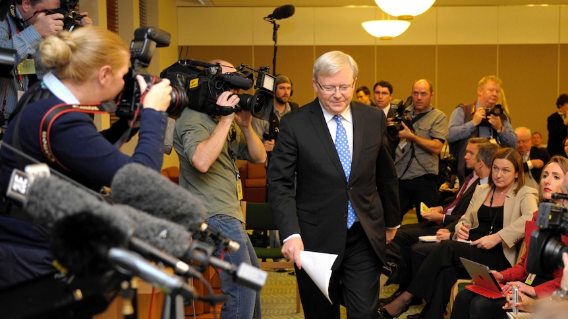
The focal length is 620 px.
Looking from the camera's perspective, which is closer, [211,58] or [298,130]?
[298,130]

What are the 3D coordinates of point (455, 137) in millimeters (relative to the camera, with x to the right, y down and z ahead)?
(1500, -196, 5449)

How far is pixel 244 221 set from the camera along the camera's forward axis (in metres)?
2.93

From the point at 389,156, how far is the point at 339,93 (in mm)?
404

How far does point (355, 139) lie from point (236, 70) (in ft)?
2.11

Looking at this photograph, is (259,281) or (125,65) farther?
(125,65)

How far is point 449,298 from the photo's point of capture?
12.3 ft

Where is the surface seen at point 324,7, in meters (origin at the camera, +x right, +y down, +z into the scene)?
(0.65, -2.44, 10.01)

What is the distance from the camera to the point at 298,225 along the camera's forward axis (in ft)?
8.59

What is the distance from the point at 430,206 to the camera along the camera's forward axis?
17.1 ft

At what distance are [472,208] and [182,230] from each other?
3041 millimetres

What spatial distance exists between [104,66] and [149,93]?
0.15 metres

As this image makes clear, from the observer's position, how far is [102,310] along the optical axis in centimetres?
136

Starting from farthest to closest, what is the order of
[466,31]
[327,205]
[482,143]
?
1. [466,31]
2. [482,143]
3. [327,205]

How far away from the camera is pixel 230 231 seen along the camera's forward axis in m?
2.76

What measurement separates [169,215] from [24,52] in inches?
56.7

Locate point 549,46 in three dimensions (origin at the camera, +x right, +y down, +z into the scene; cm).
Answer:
(423, -180, 993)

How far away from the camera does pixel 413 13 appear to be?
568 cm

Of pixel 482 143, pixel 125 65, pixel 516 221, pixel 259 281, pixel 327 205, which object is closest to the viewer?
pixel 259 281

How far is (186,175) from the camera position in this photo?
9.32ft

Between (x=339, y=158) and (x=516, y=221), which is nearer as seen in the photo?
(x=339, y=158)

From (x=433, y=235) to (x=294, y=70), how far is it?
5.92 m

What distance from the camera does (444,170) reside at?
6.03m
